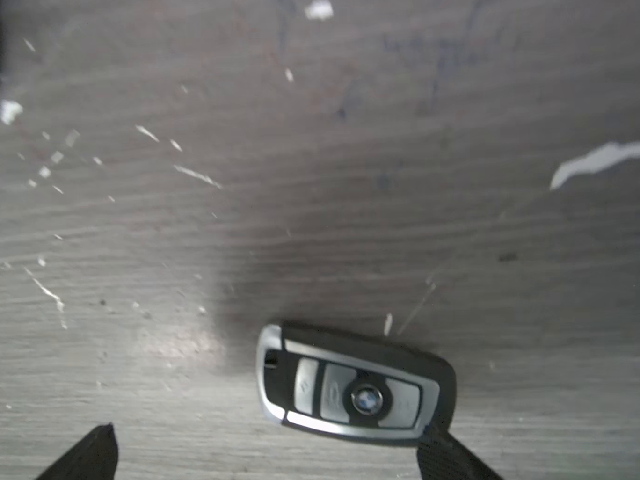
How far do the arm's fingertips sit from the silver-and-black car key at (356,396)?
38 mm
